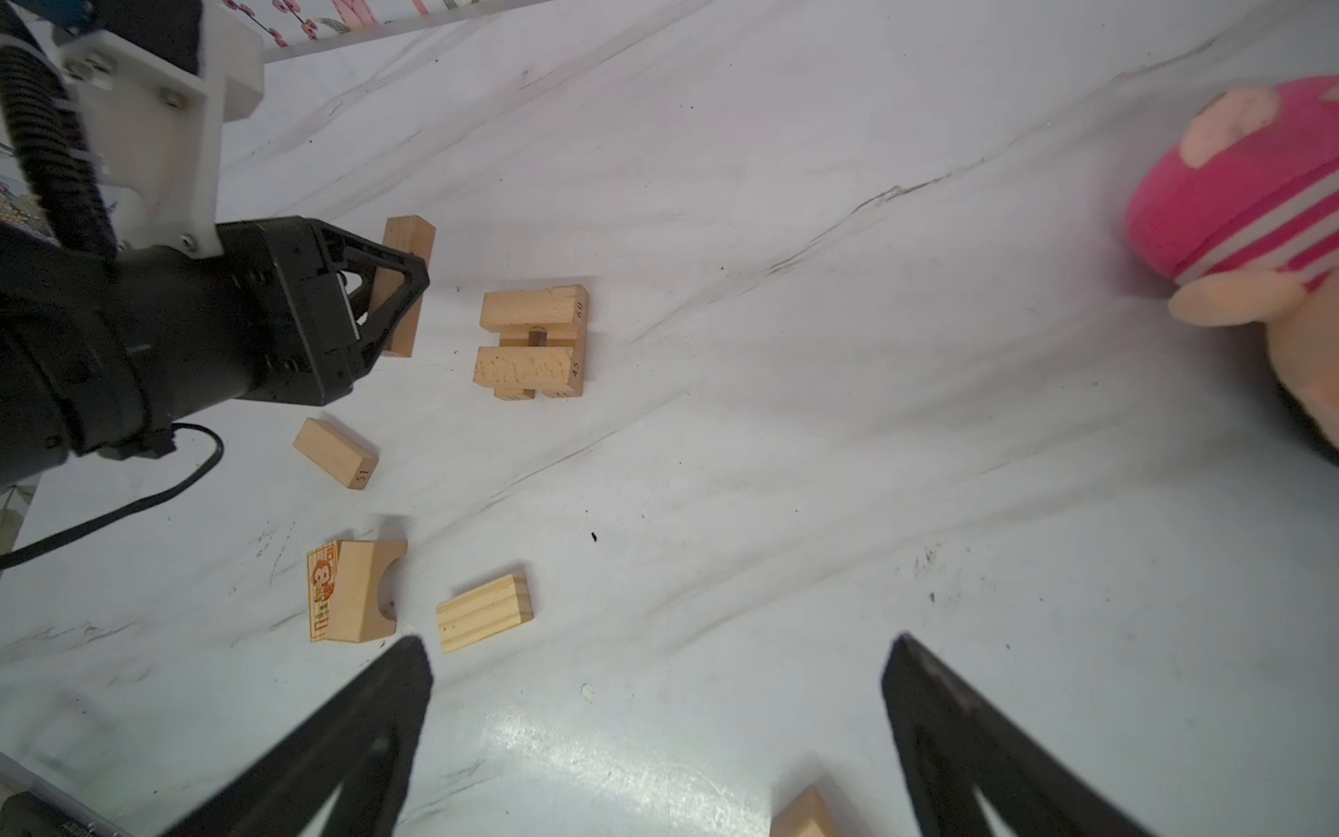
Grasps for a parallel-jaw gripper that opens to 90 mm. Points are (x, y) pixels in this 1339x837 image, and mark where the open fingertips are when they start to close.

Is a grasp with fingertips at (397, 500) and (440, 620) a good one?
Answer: No

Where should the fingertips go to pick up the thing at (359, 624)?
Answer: [[358, 530], [393, 655]]

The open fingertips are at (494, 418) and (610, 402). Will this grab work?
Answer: No

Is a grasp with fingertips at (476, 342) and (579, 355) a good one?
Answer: No

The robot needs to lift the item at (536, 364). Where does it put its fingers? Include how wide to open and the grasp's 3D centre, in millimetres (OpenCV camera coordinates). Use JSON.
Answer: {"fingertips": [[582, 407], [590, 283]], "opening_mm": 88, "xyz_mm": [-47, -34, 331]}

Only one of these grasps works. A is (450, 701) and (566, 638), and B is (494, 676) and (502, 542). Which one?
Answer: B

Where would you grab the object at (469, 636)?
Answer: [[481, 571], [496, 655]]

